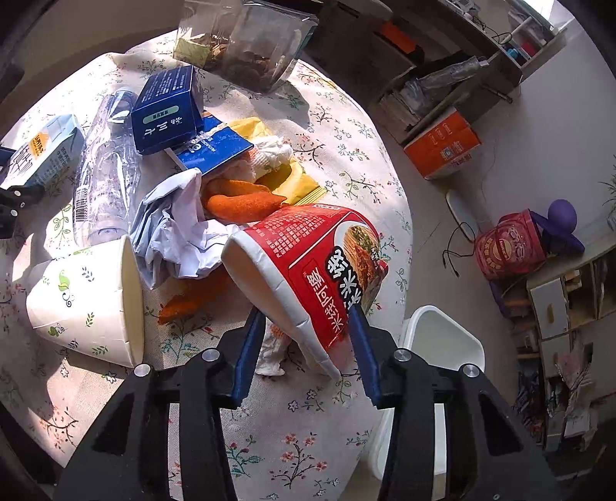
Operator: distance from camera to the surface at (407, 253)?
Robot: The depth is 0.282 meters.
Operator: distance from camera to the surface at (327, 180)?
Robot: The depth is 0.265 meters.
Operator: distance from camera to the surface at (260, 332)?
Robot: The depth is 0.103 meters.
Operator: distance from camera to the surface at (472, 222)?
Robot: The depth is 1.030 meters.
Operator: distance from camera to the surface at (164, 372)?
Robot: The depth is 0.067 meters.
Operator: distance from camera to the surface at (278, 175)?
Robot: The depth is 0.222 meters.
